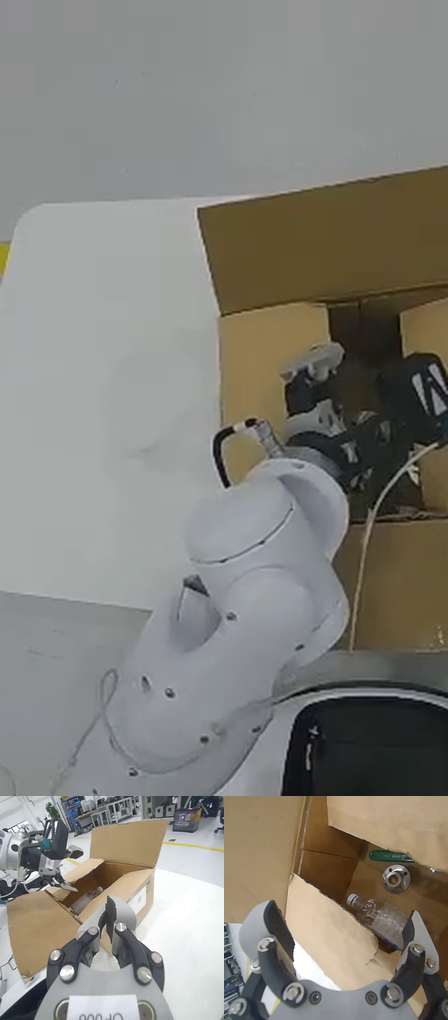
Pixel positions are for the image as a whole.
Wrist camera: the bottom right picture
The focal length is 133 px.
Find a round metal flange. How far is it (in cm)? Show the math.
Location: (396, 878)
Edges: (396, 864), (396, 894)
Size in pixels = 894 − 864 = 30 px
Real size ≈ 6.0 cm
Depth = focal length × real size ÷ size in pixels = 133 × 6.0 ÷ 30 = 26.6 cm
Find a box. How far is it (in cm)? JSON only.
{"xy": [241, 841], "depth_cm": 16.7}
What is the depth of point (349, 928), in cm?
15.5
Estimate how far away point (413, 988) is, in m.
0.066
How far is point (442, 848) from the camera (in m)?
0.115
